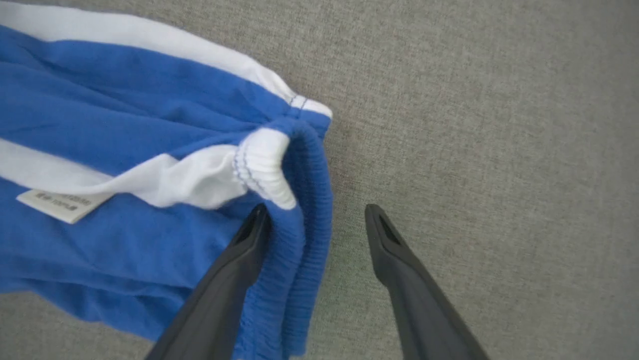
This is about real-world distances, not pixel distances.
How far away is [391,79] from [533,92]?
93 mm

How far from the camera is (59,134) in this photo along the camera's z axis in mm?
96

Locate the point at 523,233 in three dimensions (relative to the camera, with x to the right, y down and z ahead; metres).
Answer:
(0.119, 0.031, 0.140)

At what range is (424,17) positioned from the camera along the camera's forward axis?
13.6cm

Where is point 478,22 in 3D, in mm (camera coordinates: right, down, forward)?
(94, -93, 142)

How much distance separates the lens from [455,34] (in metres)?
0.14

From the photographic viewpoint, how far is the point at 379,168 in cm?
12.7

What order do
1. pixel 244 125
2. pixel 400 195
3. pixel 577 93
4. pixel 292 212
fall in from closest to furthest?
pixel 292 212
pixel 244 125
pixel 400 195
pixel 577 93

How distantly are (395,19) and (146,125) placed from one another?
0.439 ft

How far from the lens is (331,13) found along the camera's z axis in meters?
0.13

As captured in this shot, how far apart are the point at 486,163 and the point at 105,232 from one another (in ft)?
0.60

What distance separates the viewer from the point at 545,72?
148 millimetres

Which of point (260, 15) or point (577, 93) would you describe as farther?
point (577, 93)

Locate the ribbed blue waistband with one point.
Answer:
(314, 190)

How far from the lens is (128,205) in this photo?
0.10 metres

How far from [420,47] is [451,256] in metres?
0.12

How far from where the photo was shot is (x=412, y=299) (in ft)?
0.21

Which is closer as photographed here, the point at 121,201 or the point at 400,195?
the point at 121,201
